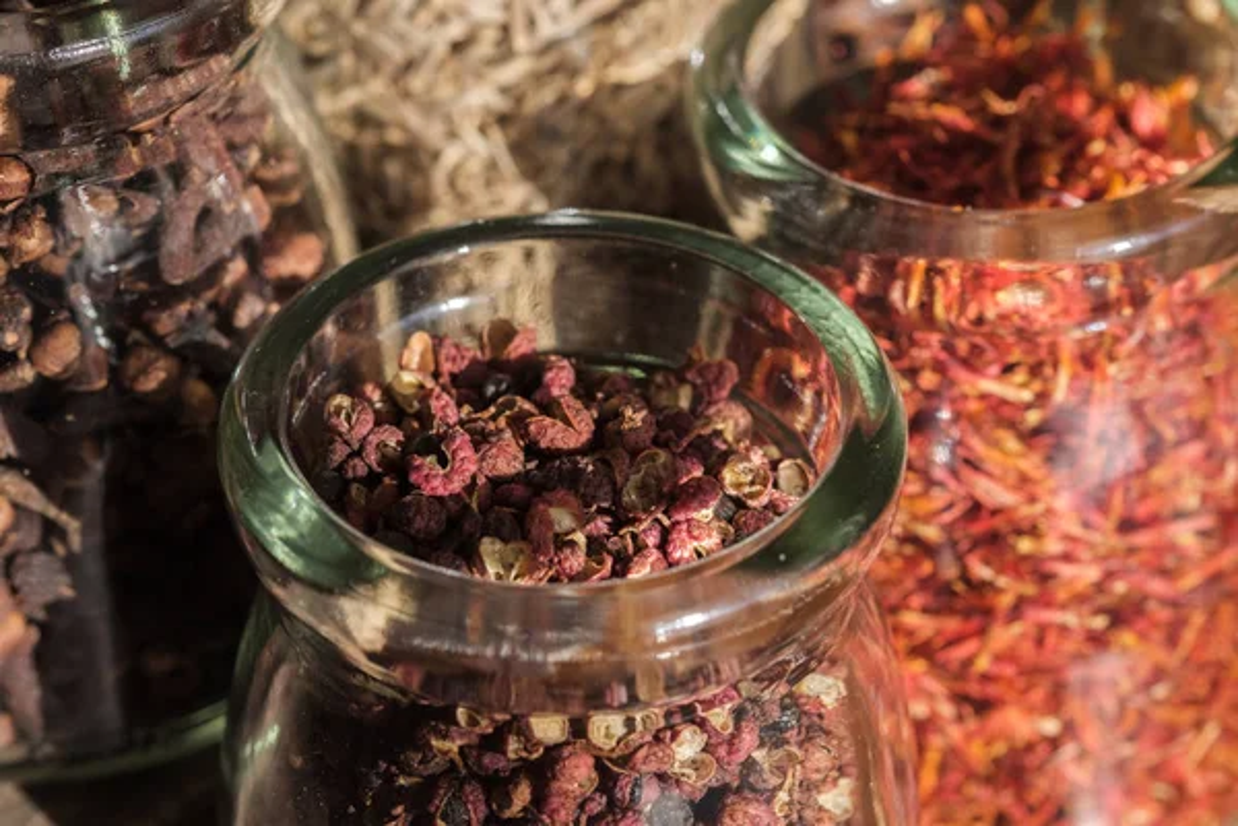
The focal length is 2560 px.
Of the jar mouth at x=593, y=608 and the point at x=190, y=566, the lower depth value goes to the jar mouth at x=593, y=608.
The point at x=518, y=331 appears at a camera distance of twenty-two centimetres.
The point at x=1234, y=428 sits twenty-three centimetres from the camera.
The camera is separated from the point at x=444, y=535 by nineteen centimetres.
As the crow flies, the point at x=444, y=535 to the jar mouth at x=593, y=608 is two centimetres.
